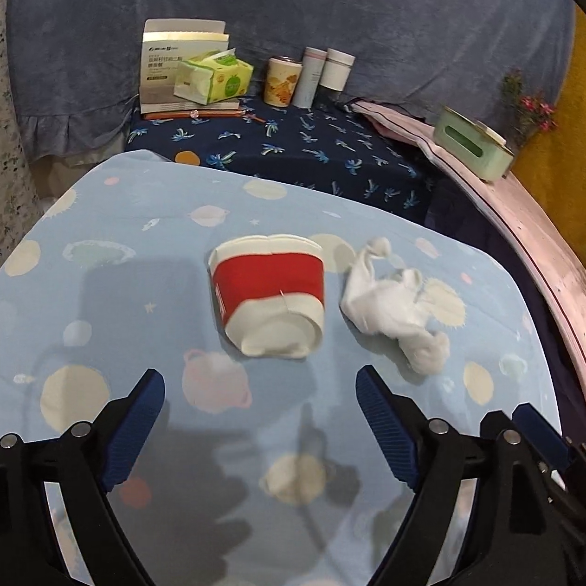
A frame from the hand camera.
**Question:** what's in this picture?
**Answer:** Dark gripper jaws face a light blue patterned cloth holding a red-and-white paper cup and a crumpled white cloth item, with boxes and containers on a dark patterned cloth behind.

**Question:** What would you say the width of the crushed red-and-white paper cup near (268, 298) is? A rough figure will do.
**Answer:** 7 centimetres

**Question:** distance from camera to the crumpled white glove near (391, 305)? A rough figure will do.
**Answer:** 20 centimetres

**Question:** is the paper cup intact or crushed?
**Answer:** crushed

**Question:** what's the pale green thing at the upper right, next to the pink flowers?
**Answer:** a pale green box, looks like a tissue box

